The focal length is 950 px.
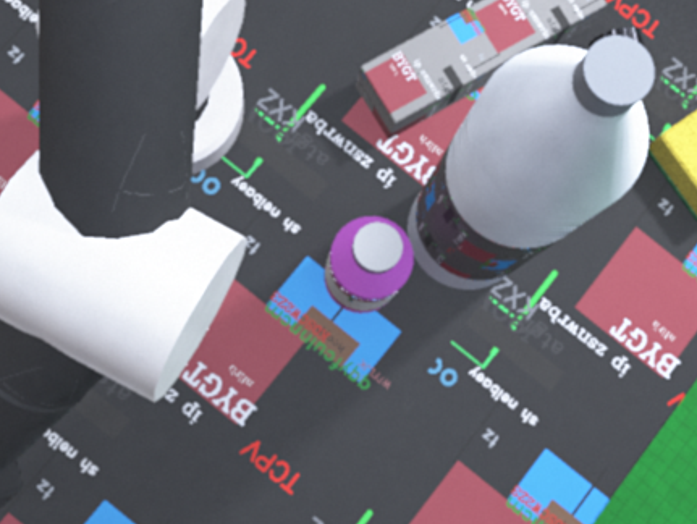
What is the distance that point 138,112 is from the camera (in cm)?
36.4

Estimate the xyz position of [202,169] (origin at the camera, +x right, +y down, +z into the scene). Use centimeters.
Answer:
(-10.4, -6.7, 68.9)

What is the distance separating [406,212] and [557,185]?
257mm

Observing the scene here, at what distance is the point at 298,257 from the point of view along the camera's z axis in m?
0.69

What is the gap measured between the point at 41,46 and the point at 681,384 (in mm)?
518

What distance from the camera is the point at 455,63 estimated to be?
68.2 centimetres

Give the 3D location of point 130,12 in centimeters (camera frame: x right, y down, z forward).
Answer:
(-7.9, -9.0, 34.9)

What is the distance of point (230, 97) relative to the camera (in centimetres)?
67.1

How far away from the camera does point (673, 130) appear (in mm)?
695

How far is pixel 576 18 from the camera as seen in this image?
696mm

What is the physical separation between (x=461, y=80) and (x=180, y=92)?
345mm

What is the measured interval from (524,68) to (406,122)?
235 millimetres

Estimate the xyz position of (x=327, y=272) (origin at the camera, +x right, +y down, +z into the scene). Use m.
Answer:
(-0.014, 0.007, 0.651)

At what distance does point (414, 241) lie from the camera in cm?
67.8

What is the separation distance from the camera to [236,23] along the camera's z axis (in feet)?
1.88

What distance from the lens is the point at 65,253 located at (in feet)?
1.24
